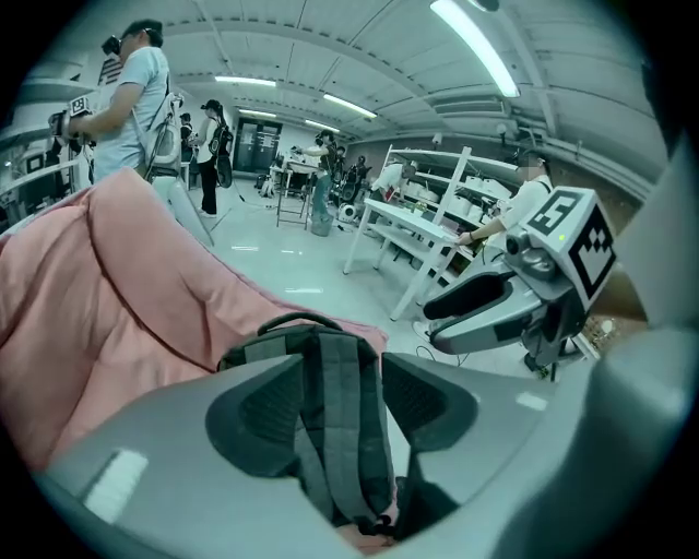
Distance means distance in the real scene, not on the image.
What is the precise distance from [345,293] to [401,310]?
0.526 metres

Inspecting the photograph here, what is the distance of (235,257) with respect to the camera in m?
1.483

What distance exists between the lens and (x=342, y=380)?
260mm

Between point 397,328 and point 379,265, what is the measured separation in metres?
0.979

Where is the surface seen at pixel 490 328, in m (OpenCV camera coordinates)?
(0.114, 0.041, 0.099)

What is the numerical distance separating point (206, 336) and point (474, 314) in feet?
1.396

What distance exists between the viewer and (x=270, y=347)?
24.8 centimetres

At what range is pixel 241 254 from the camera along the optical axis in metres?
1.545

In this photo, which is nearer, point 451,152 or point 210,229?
point 210,229

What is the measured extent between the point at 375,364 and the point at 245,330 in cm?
26.4

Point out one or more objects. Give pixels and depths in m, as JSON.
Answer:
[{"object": "backpack", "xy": [327, 367], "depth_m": 0.265}]

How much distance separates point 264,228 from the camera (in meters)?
2.212

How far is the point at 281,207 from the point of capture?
3170 mm

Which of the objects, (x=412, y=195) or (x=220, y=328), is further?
(x=412, y=195)

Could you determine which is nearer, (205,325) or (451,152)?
(205,325)

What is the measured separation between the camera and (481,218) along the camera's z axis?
5.761 ft

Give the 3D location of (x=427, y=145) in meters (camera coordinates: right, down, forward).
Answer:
(1.973, -3.065, 3.039)

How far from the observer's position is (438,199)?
2.493 metres
